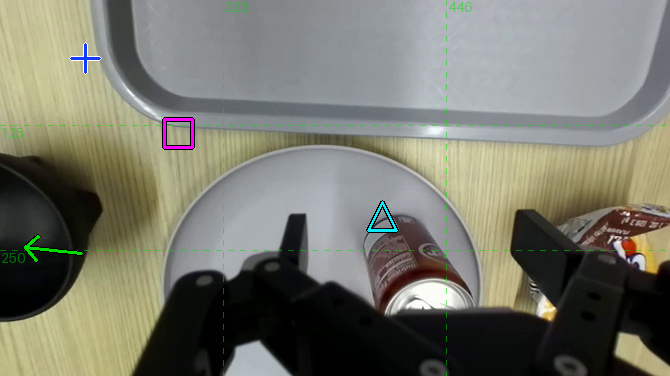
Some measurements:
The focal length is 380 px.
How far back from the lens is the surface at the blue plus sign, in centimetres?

About 27.8 centimeters.

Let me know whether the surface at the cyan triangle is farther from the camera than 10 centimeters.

Yes.

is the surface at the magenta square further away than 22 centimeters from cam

Yes.

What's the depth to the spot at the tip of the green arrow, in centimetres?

About 30.2 centimeters.

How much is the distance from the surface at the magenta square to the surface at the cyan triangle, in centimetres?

About 17.2 centimeters.

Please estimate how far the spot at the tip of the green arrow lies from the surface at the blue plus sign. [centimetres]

About 15.7 centimeters.

